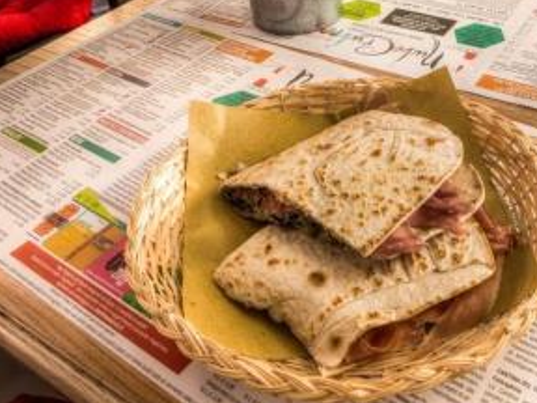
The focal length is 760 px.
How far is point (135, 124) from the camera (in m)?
0.55
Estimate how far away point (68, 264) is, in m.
0.44
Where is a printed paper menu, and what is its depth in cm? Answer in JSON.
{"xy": [524, 32], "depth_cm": 63.7}
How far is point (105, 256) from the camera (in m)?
0.44
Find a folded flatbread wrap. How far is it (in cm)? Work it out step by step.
Position in the image: (353, 284)
Endpoints: (222, 288), (495, 291)
Size in pixels = √((495 − 222)² + (291 − 288)²) = 273 px
Physical size ≈ 13.2 cm
Depth = focal length × physical size ÷ size in pixels = 760 × 13.2 ÷ 273 = 36.7 cm
